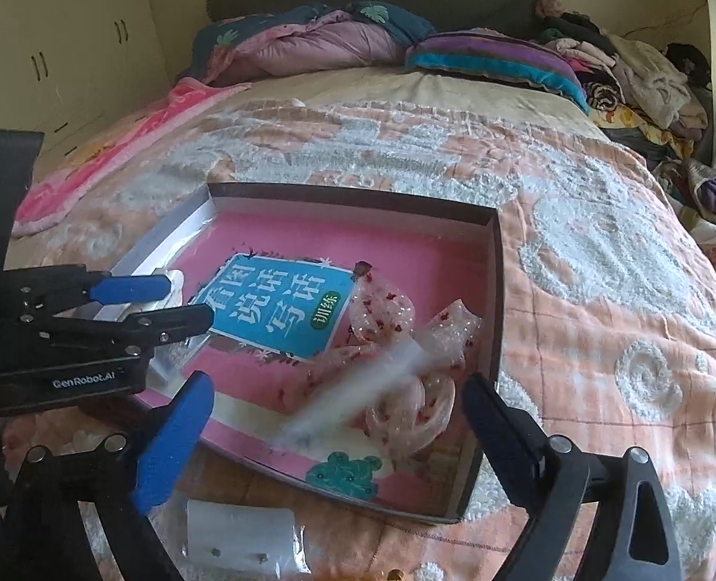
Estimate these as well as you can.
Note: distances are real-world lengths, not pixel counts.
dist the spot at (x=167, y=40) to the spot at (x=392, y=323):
3.046 m
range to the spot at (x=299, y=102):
0.593 m
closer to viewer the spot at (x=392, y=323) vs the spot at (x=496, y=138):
the spot at (x=392, y=323)
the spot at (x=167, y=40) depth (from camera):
1.696 m
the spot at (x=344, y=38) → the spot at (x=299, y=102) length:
0.633 m
